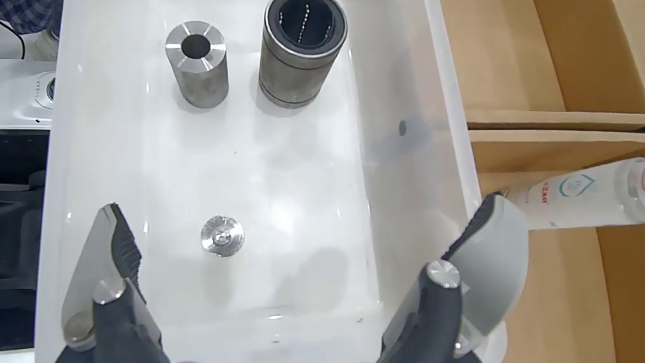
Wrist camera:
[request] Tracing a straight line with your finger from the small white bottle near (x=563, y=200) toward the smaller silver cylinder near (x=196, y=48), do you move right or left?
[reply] Left.
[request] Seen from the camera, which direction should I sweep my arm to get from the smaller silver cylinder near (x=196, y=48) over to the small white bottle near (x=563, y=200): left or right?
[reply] Right.
